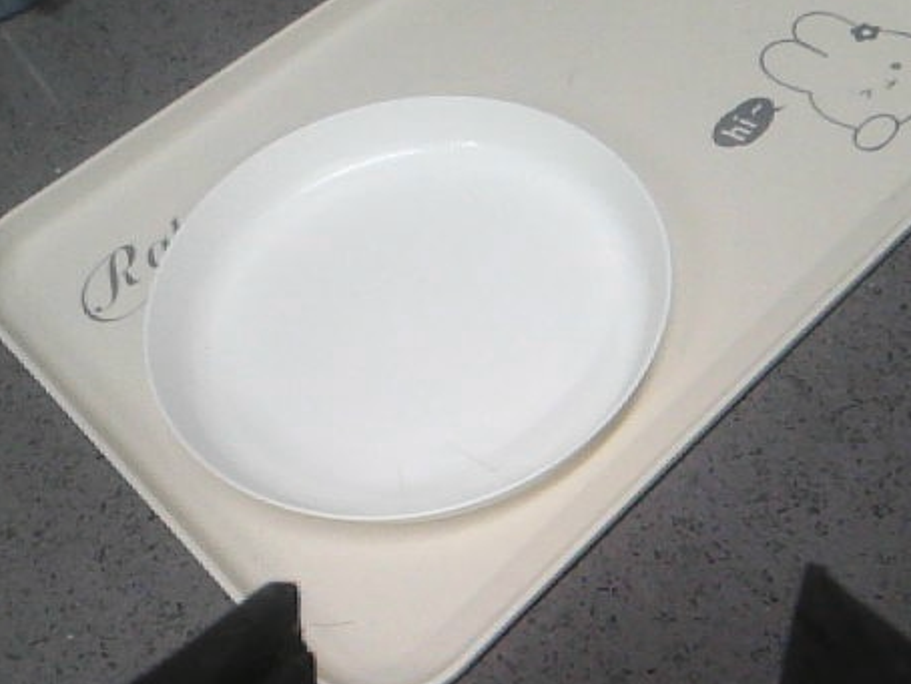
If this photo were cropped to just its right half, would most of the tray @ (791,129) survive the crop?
Yes.
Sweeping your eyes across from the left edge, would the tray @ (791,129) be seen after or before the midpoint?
After.
